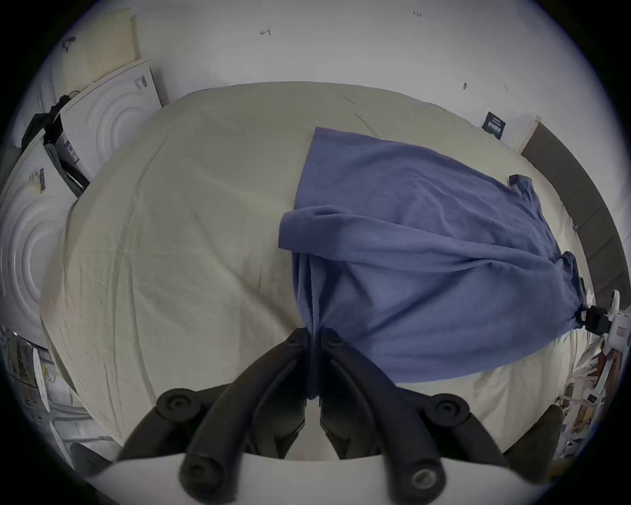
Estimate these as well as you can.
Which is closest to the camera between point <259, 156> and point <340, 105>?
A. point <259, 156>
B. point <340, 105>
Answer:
A
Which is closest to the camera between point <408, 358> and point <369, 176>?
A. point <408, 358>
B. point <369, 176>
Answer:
A
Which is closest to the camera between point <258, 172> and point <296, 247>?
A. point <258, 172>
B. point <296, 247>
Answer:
B
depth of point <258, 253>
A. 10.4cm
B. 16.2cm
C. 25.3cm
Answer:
B
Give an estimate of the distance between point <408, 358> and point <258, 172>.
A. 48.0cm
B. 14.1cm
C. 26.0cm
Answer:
C
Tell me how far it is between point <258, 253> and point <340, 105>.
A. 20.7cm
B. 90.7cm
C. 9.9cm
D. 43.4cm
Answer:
D
